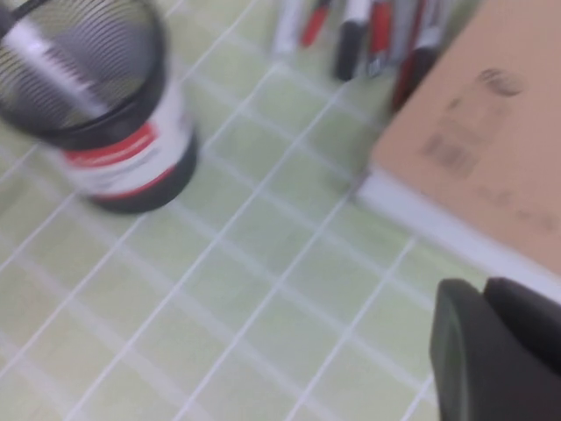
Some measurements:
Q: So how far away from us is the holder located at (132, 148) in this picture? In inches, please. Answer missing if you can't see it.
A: 10.6 inches
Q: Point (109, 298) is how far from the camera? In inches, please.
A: 12.2 inches
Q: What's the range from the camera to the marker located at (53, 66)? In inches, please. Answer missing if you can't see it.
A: 10.3 inches
